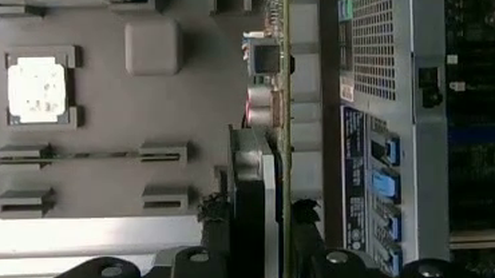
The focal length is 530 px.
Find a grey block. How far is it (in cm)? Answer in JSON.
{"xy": [154, 40], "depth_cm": 27.6}
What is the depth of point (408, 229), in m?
0.268
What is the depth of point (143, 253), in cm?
42.5
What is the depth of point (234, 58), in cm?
41.8
